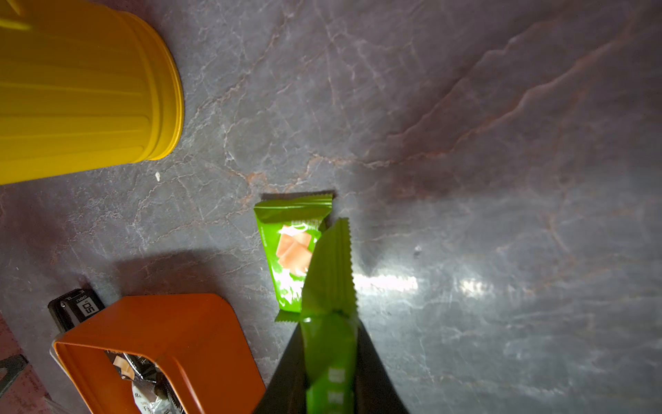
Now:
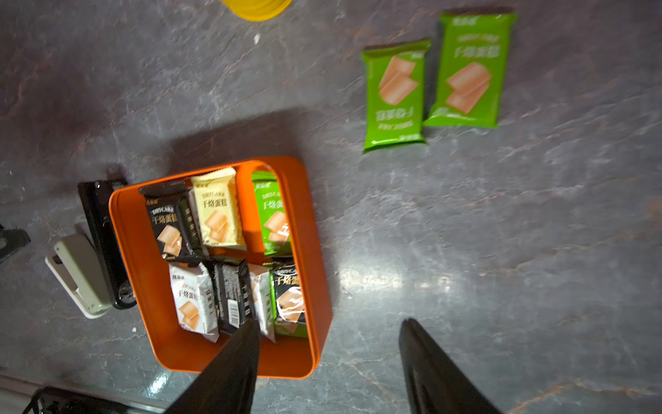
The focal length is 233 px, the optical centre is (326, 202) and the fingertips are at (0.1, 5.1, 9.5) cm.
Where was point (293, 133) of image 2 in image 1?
[214, 273]
